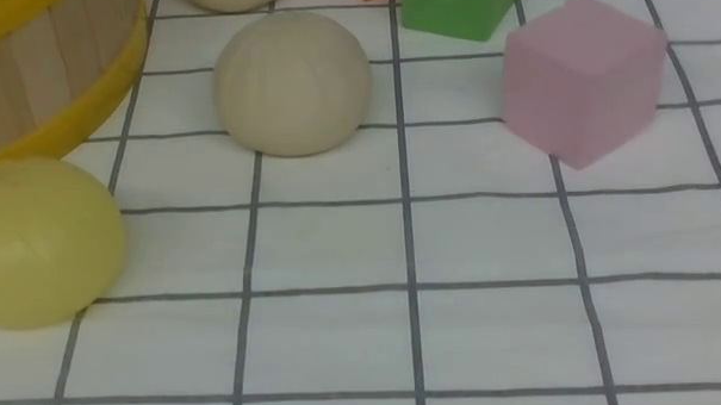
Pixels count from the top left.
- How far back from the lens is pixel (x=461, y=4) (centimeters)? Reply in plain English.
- Relative to the camera, pixel (x=461, y=4) sits at a depth of 40.0 cm.
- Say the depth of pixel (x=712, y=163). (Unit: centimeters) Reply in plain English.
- The camera is separated from pixel (x=712, y=163) by 33.9 cm.
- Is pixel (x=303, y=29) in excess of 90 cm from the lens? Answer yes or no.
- No.
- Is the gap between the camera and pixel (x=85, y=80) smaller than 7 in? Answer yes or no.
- No.
